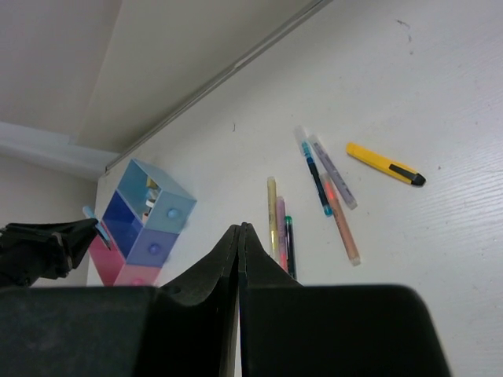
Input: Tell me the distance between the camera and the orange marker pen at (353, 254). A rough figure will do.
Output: I'd say 35 cm.
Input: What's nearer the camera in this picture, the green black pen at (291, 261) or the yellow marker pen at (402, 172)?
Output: That would be the yellow marker pen.
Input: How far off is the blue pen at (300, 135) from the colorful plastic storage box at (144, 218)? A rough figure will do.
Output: ~30 cm
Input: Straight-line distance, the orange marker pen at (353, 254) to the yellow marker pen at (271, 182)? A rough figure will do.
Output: It's about 16 cm.
